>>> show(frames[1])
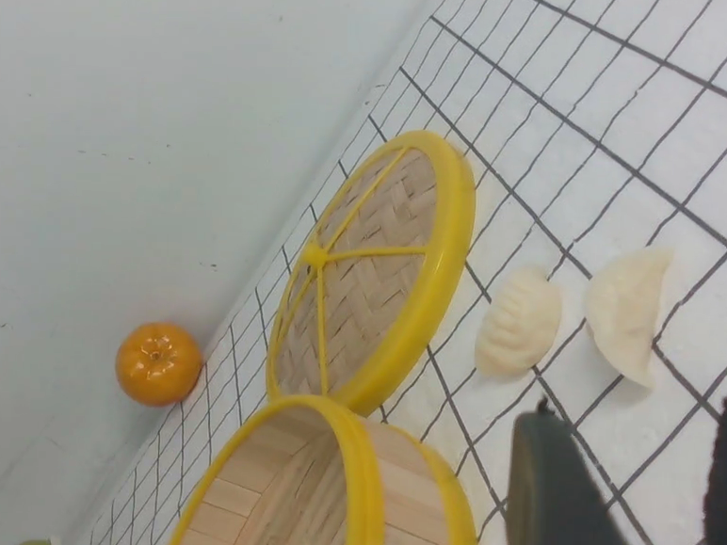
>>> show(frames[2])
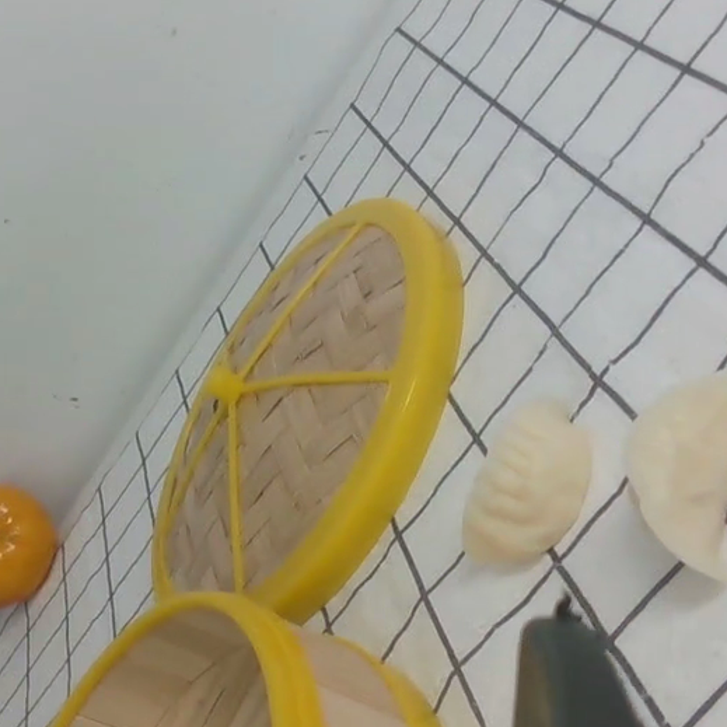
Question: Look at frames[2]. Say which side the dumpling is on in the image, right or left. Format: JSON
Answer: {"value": "right"}

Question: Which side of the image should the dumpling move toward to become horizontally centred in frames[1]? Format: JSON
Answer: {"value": "left"}

